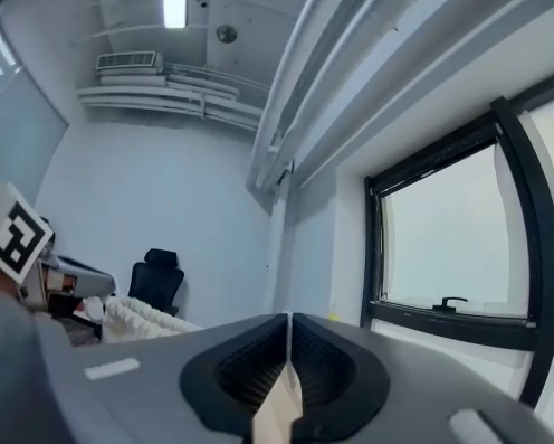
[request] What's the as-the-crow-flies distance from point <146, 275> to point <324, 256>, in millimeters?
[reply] approx. 1598 millimeters
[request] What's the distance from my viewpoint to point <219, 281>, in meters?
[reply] approx. 1.693 meters
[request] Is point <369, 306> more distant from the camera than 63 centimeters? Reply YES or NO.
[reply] YES
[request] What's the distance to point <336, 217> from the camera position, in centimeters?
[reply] approx. 96.6 centimeters
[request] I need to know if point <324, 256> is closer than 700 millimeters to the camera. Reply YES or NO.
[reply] NO
